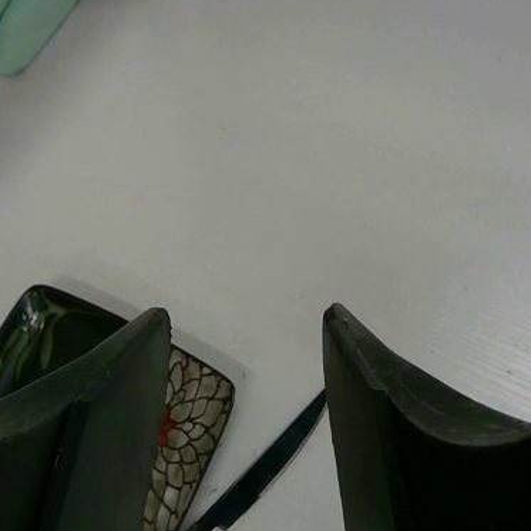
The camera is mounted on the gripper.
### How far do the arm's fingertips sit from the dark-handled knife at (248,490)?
23 cm

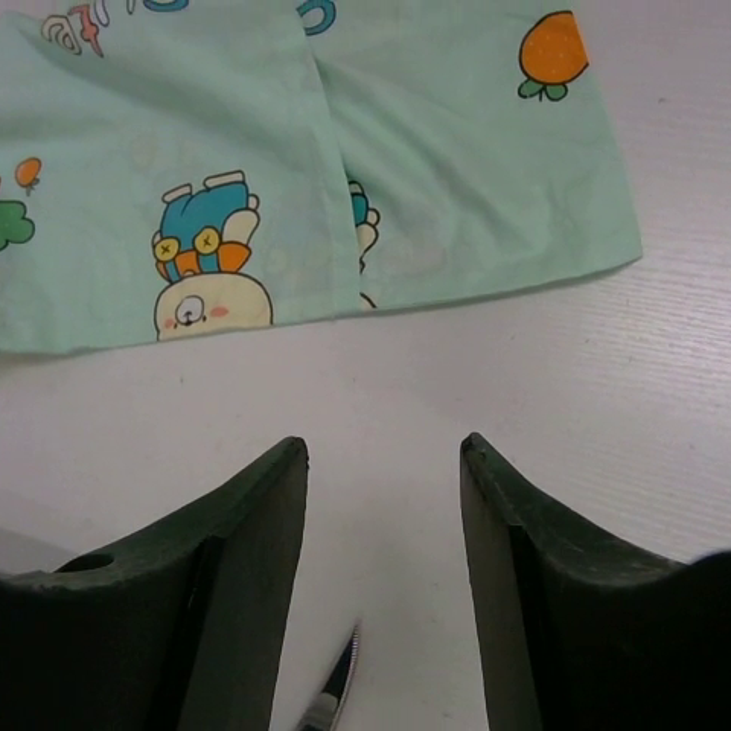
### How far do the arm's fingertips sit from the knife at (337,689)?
17 cm

